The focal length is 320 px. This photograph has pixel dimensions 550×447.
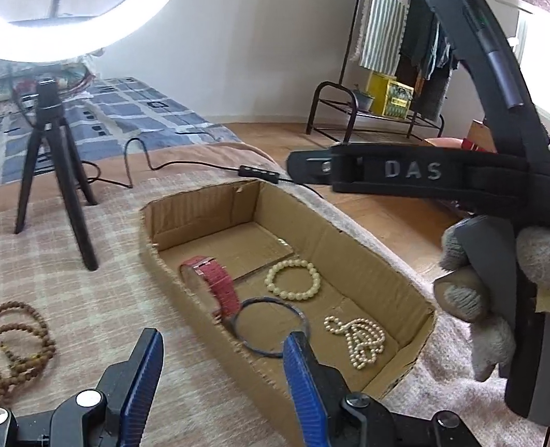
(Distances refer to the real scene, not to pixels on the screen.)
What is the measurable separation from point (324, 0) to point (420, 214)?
151.9 centimetres

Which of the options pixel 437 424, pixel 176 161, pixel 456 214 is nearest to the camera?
pixel 437 424

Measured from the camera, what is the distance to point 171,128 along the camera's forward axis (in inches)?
28.42

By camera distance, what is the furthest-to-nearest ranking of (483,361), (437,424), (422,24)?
(422,24) → (483,361) → (437,424)

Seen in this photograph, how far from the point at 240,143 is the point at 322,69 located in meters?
1.750

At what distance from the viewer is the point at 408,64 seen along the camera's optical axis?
2090mm

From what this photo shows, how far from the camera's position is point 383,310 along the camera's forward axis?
0.302 metres

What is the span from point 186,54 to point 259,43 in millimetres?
469

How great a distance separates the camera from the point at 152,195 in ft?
1.394

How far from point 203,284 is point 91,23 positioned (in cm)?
25.8

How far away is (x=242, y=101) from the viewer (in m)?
1.878

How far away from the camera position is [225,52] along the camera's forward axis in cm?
162.3

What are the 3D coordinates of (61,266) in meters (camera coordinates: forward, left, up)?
(0.279, 0.223, -0.042)

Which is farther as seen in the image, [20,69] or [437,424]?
[20,69]

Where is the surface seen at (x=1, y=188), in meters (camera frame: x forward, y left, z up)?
(0.361, 0.420, 0.070)

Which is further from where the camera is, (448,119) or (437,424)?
(448,119)

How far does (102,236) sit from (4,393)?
21.7cm

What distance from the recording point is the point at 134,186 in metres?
0.437

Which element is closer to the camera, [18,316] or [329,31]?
[18,316]

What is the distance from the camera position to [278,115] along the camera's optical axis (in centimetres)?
210.7

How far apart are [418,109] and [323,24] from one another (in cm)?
97.4

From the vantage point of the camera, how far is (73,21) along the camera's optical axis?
0.200 meters

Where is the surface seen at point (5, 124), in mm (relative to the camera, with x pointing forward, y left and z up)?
(641, 749, 319)
